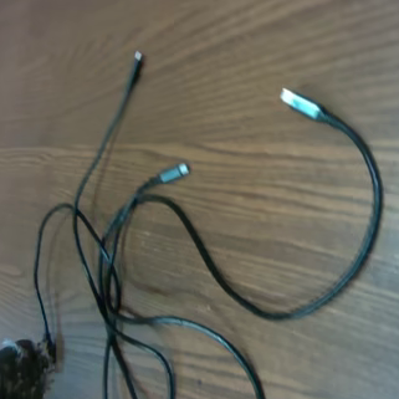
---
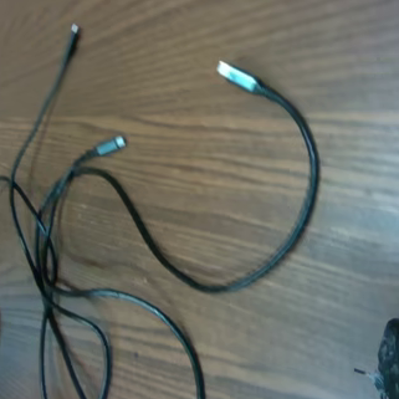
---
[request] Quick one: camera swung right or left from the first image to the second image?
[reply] Right.
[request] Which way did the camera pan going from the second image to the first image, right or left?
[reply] Left.
